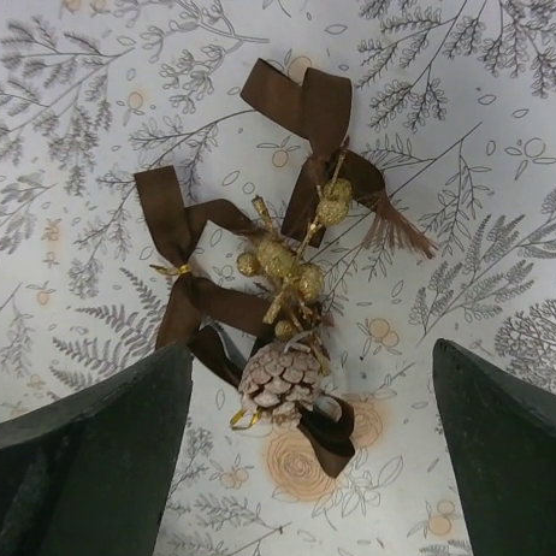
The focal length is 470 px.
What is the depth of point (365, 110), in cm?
21.9
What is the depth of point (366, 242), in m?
0.23
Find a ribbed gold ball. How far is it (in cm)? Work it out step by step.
Location: (277, 259)
Endpoints: (274, 241), (274, 277)
Span in the image = 277 - 241 = 36 px
Physical span: about 1.6 cm
Depth = focal length * physical span / span in the image = 470 * 1.6 / 36 = 20.9 cm
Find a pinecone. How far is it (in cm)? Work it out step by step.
Location: (282, 378)
Endpoints: (243, 371), (320, 392)
Span in the image = sqrt((320 - 243)^2 + (392 - 371)^2) = 80 px
Physical span: about 3.8 cm
Depth = focal length * physical span / span in the image = 470 * 3.8 / 80 = 22.3 cm
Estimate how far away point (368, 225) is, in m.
0.23
